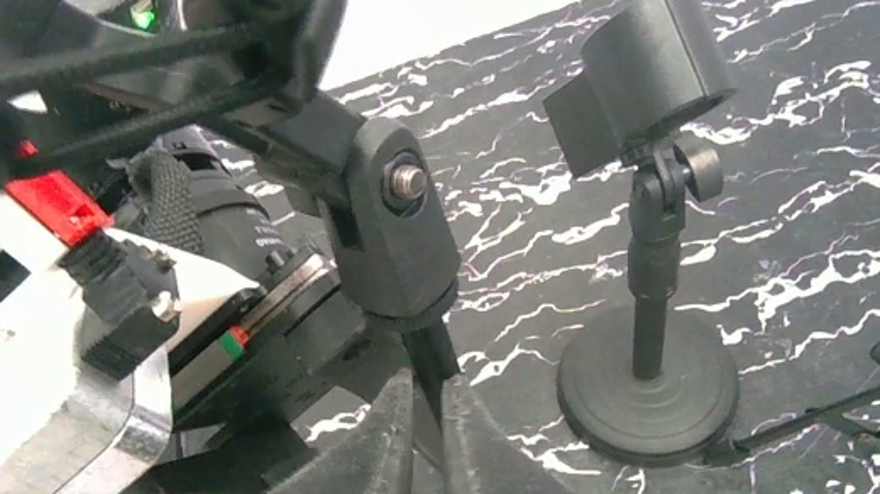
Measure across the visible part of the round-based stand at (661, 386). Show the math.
True size ≈ 10.5 cm
Endpoints: (559, 386), (737, 386)
Apparent size = 737 − 559 = 178 px
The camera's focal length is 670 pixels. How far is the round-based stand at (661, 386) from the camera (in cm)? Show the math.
Depth = focal length × true size / apparent size = 670 × 10.5 / 178 = 39.5 cm
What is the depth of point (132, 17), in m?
0.150
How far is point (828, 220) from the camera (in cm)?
46.4
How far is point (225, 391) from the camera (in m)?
0.172
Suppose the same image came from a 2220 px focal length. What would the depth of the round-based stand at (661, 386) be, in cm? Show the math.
Depth = focal length × true size / apparent size = 2220 × 10.5 / 178 = 131.0 cm
